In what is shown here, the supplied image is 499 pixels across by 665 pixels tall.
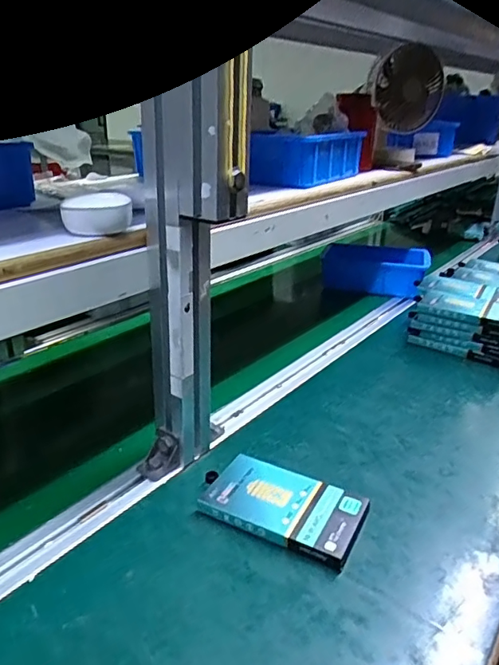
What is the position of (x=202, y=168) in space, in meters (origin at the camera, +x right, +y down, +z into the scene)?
(-0.036, -0.123, 0.400)

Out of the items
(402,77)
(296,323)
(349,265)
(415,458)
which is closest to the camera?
(415,458)

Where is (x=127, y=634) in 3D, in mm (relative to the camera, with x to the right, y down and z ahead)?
(-85, 211, 371)

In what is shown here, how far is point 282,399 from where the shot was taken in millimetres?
652

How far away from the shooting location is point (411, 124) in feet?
3.108

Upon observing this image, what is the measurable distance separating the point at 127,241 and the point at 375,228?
1276 millimetres

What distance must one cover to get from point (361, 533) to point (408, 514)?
0.053m

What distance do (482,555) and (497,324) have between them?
1.236ft

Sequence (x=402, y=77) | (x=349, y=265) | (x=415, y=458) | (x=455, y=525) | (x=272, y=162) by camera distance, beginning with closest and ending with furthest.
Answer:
(x=455, y=525), (x=415, y=458), (x=272, y=162), (x=402, y=77), (x=349, y=265)

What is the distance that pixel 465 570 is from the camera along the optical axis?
429 millimetres

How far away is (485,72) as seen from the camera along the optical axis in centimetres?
231.8

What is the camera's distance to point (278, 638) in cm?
36.8

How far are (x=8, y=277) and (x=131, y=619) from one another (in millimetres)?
259

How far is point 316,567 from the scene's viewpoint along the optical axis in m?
0.424

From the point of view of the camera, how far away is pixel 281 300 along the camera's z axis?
1.361 metres

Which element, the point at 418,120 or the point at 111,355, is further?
the point at 418,120

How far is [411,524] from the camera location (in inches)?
18.70

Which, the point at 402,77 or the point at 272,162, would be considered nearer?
the point at 272,162

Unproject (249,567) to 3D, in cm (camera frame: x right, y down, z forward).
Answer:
(0.0, 18.7, 42.4)

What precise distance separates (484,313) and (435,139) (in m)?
0.468

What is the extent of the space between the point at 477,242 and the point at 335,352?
28.38 inches

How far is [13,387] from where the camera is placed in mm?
746

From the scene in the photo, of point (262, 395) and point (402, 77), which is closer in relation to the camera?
point (262, 395)
